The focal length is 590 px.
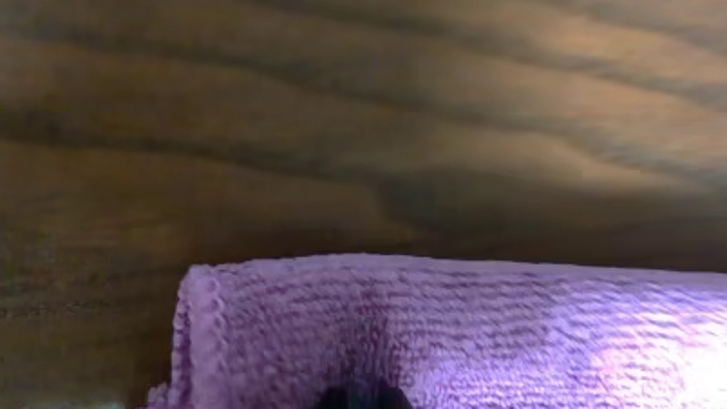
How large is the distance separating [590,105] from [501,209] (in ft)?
0.10

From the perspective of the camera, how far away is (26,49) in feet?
0.27

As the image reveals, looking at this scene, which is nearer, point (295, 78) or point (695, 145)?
point (295, 78)

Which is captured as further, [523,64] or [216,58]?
[523,64]

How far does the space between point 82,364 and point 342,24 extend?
70 mm

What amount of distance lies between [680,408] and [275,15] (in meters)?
0.11

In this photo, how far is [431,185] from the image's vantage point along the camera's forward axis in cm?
11.2

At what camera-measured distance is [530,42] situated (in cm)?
11.5

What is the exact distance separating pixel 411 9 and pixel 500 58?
2.1 cm

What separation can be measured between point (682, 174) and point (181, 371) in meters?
0.12

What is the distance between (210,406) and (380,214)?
0.145 ft

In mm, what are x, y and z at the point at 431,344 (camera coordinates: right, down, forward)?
(11, 24, 99)

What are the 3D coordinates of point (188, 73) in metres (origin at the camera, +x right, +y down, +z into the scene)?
(-0.027, -0.020, 0.091)

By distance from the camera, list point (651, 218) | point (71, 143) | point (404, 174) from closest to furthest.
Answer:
point (71, 143) < point (404, 174) < point (651, 218)

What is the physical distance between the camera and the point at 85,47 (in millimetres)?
85

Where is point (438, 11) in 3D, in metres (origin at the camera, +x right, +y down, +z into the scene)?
(0.014, -0.035, 0.106)

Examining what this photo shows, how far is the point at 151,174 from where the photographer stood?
9.1 cm

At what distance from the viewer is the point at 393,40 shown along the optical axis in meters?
0.10

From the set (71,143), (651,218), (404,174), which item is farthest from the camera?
(651,218)

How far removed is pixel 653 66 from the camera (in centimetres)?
12.9

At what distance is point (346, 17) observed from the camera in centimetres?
10.0

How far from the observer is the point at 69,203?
87 millimetres
